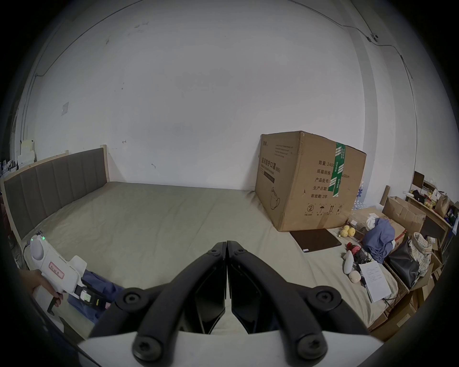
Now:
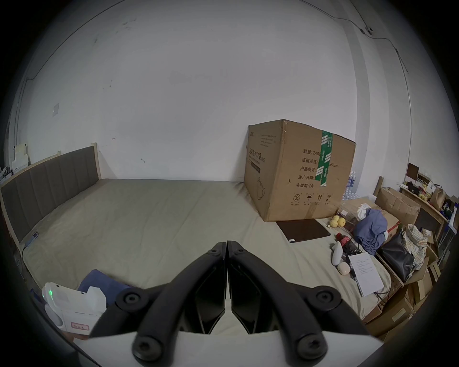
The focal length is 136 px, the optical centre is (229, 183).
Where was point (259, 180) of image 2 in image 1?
[273, 190]
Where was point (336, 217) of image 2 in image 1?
[346, 227]
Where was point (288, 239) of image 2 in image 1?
[302, 249]
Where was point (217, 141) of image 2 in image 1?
[230, 150]
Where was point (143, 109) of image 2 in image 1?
[156, 113]
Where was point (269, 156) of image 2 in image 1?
[284, 167]
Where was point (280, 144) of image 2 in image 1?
[297, 155]
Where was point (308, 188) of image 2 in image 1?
[322, 199]
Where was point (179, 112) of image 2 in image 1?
[192, 118]
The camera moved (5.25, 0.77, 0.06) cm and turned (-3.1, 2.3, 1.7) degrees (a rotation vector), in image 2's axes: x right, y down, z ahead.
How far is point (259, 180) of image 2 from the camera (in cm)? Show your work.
In image 1: (273, 190)
Lens distortion: small
Without the rotation = (273, 190) rotated by (3.1, -2.3, -1.7) degrees = (267, 181)
Parallax in x = 267 - 259 = 8 px, too small to triangulate
Depth ~ 77.9 cm
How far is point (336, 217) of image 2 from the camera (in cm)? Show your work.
In image 1: (346, 227)
Lens distortion: too large to triangulate
Depth ~ 63.9 cm
